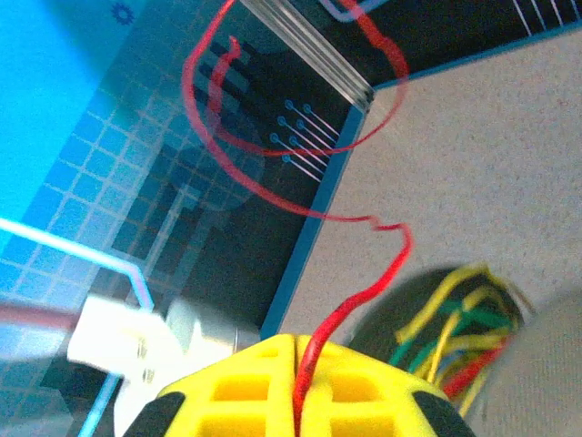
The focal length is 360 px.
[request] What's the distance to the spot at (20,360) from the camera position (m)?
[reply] About 0.462 meters.
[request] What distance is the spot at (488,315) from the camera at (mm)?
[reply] 194 millimeters.
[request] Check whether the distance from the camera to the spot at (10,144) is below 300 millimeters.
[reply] No
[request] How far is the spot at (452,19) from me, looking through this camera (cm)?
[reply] That's 52.8 centimeters.
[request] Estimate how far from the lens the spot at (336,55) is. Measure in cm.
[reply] 68.9 centimeters or so.
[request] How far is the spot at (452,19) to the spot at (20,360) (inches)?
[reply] roughly 30.3 inches
